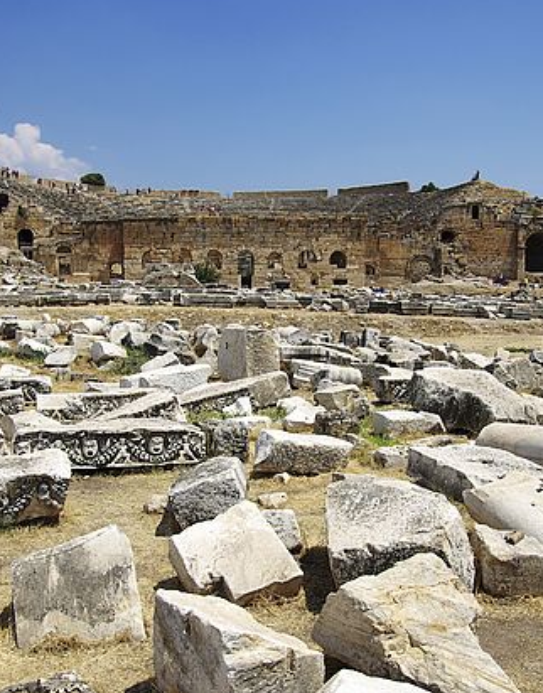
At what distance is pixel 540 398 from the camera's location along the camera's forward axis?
10.5 metres

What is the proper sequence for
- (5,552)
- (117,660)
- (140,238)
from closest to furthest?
(117,660) → (5,552) → (140,238)

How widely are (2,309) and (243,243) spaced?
15.1 meters

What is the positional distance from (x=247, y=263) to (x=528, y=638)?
30.1 meters

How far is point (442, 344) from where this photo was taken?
16.2 m

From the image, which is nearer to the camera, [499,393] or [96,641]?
[96,641]

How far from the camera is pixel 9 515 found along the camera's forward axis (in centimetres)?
574

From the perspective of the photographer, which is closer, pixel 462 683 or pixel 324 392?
pixel 462 683

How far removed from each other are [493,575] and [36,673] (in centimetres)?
259

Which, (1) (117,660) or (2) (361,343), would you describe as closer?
(1) (117,660)

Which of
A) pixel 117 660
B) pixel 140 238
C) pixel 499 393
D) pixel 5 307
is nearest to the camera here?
pixel 117 660

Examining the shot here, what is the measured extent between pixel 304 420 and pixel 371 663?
17.0 feet

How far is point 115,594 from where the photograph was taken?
168 inches

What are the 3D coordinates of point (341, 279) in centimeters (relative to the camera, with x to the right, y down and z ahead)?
(290, -278, 3376)

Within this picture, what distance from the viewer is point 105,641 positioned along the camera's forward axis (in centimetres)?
420

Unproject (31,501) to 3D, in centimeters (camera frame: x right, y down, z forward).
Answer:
(-169, 110, 577)

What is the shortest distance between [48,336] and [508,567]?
12082mm

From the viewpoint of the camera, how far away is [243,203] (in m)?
43.8

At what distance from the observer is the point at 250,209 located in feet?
136

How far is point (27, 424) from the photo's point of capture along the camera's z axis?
295 inches

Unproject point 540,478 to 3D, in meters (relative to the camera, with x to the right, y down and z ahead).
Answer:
(2.02, 0.99, 5.99)

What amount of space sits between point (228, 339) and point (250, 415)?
277 cm

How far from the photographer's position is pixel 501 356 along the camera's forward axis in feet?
45.4
